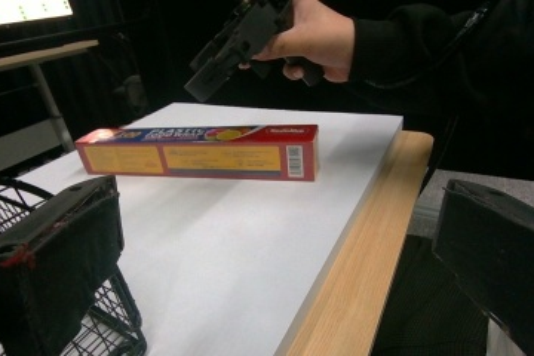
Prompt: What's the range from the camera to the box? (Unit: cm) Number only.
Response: 38.4

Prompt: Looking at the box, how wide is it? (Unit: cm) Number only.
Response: 6.7

